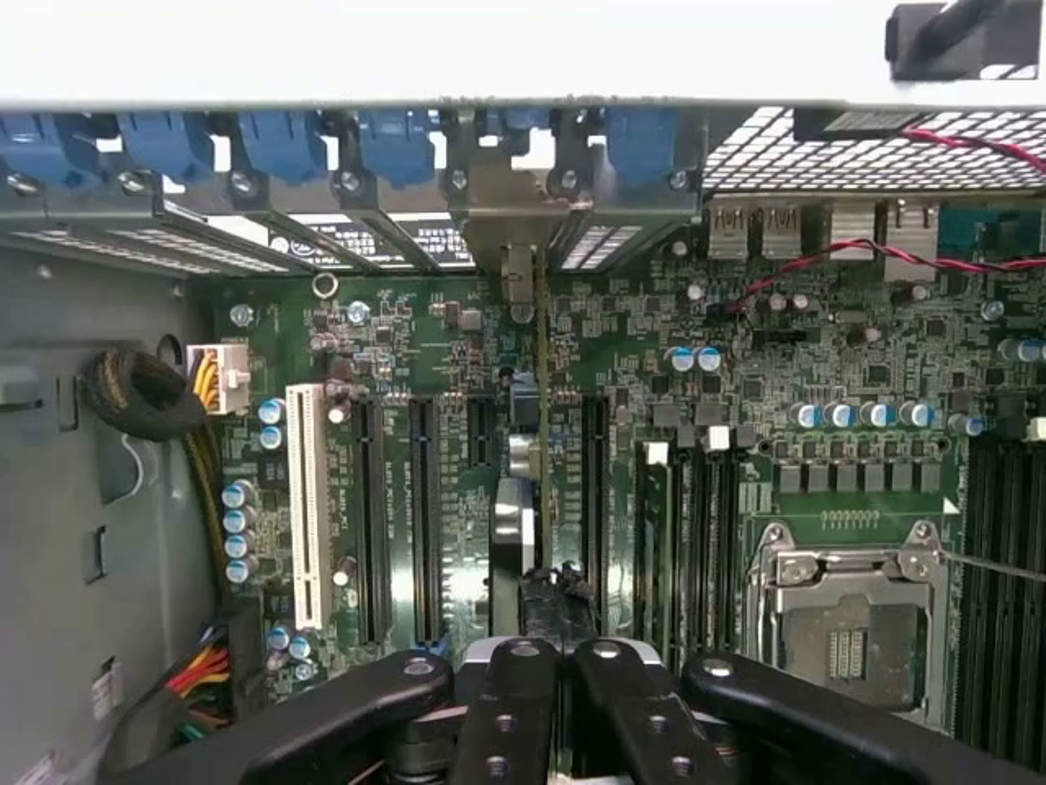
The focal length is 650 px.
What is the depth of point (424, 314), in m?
0.230
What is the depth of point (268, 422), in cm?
22.7
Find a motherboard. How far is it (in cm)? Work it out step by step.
Position in the image: (742, 458)
Edges: (222, 446), (969, 478)
Size in pixels = sqrt((969 - 222)^2 + (478 - 446)^2) = 748 px
Physical size: about 27.5 cm
Distance from the camera = focal length * physical size / size in pixels = 650 * 27.5 / 748 = 23.9 cm
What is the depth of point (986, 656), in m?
0.242
